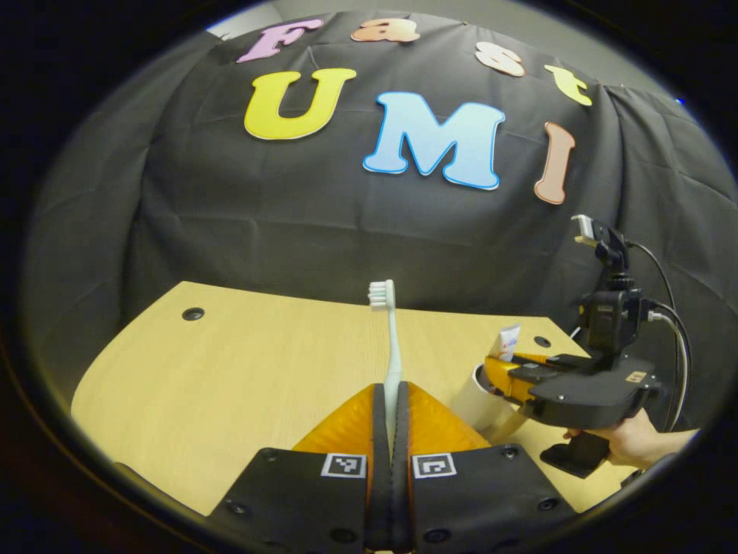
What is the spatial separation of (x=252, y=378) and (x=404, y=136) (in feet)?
2.455

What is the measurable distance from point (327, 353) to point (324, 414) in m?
0.159

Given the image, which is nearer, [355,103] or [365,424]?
[365,424]

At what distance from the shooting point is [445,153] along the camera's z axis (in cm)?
59.8

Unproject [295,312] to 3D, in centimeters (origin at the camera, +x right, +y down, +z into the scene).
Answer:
(-18.2, 9.9, 58.2)

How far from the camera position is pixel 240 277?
2.367 feet

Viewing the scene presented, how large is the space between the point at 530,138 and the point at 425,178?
1.359ft

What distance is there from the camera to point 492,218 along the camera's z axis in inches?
25.72

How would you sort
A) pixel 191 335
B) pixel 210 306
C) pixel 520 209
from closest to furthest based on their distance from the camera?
pixel 191 335
pixel 210 306
pixel 520 209

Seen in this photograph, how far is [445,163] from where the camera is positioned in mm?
609

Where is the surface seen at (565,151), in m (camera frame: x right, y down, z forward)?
(0.664, -0.506, 0.535)

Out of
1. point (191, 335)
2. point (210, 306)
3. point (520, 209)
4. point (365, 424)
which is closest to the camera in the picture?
point (365, 424)

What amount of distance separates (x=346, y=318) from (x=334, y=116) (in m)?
0.653

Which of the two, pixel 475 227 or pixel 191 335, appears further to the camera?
pixel 475 227

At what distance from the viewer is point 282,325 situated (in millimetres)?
516

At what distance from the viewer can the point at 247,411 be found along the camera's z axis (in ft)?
0.913

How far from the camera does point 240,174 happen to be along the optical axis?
0.622 meters

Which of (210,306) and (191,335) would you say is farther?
(210,306)

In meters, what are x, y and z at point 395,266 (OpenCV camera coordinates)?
(0.077, -0.035, 0.717)

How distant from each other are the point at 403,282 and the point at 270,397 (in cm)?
52.7

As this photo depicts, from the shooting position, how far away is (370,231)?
2.251 ft

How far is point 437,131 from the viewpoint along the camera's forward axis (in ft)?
1.891

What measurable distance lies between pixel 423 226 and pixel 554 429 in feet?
2.142
